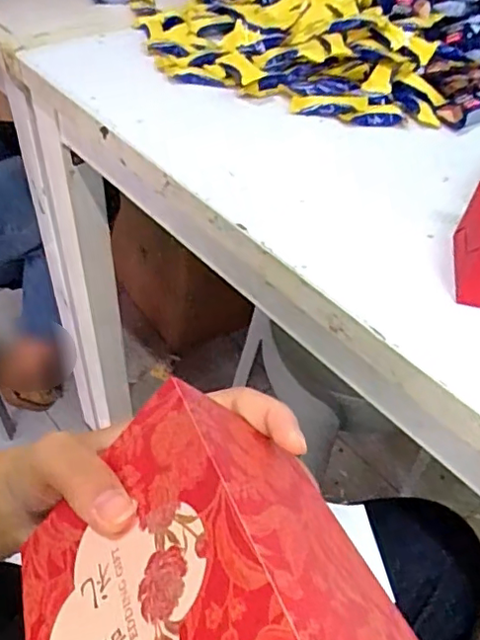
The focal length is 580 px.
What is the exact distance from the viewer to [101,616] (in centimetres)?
17.0

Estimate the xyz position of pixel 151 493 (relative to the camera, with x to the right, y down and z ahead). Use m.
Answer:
(-0.030, 0.059, 0.184)

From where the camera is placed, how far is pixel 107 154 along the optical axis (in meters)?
0.55

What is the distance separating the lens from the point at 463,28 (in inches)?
25.56

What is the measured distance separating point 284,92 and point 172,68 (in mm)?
118

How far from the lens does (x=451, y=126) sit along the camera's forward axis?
572 millimetres

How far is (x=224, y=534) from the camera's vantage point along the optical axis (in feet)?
0.51

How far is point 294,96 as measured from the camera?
0.58 metres

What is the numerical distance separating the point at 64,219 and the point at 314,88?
360mm

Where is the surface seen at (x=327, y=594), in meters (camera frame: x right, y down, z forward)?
(0.022, 0.073, 0.147)

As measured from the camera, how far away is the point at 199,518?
16.4 cm

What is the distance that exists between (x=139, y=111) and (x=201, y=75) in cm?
9.9

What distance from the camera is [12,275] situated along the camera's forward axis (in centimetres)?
104.6

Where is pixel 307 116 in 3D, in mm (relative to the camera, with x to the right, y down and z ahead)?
(58, -181, 567)

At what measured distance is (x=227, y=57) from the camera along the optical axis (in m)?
0.61
